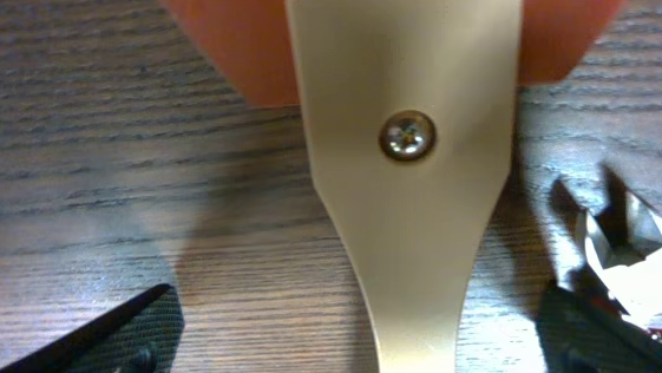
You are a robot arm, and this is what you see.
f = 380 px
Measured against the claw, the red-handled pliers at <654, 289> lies right.
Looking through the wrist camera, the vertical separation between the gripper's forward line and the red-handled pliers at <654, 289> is 1.3 cm up.
